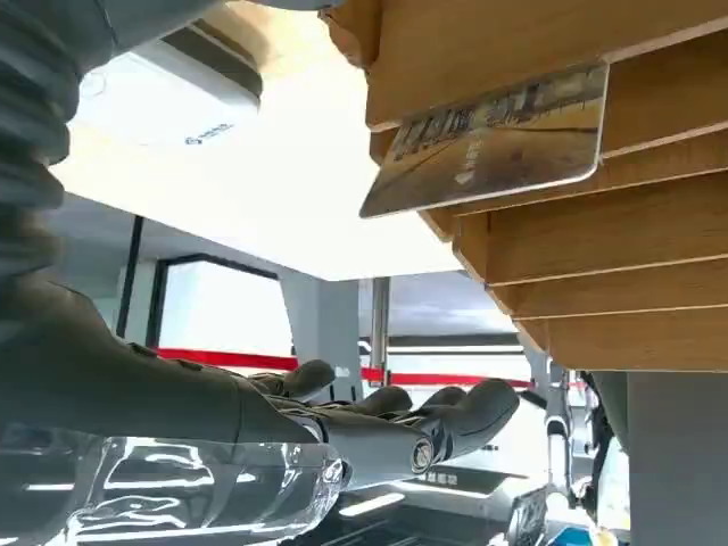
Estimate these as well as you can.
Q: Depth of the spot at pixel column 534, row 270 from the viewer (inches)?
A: Close to 6.9 in.
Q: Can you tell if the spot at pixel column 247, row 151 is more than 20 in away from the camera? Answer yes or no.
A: No
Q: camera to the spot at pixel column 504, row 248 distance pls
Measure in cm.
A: Roughly 18.6 cm from the viewpoint.
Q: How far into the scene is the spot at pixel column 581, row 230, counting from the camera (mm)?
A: Looks like 167 mm.
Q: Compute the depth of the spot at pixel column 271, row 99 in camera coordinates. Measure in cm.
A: Its depth is about 26.9 cm.
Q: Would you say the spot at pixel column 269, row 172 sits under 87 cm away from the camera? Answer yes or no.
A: Yes
